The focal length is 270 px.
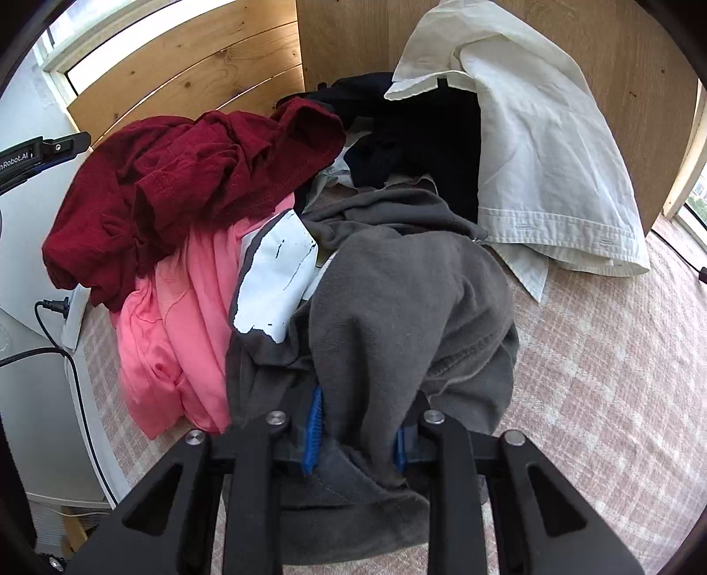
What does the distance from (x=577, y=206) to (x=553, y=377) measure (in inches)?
4.74

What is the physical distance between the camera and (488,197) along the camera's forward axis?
16.7 centimetres

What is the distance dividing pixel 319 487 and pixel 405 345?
58mm

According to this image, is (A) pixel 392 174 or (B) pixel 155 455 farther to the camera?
(A) pixel 392 174

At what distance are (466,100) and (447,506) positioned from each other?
0.252 m

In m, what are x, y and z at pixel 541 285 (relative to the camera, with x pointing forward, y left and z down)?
(0.163, -0.136, -0.008)

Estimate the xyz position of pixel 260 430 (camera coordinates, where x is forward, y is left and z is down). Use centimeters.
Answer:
(6.9, 2.7, 3.9)

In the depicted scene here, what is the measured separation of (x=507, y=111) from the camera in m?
0.132

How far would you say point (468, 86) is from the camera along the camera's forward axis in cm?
14.0

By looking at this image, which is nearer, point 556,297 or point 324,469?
point 324,469

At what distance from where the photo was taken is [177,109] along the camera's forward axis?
263 mm

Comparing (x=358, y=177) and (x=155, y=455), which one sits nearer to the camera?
(x=155, y=455)

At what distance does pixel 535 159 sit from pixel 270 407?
0.717 ft

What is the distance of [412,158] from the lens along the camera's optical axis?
9.09 inches

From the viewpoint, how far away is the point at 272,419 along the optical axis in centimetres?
7.4

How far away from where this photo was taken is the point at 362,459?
7.9cm

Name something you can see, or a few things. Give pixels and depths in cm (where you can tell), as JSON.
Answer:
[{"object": "white cotton shirt", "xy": [530, 155], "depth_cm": 14.0}, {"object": "smooth pink garment", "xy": [177, 319]}, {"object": "crumpled grey sweatshirt", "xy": [398, 301], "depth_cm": 8.9}, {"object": "black garment", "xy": [420, 142], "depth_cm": 22.3}, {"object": "dark red knitted sweater", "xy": [177, 177]}]

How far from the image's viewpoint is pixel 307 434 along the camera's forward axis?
7.3cm
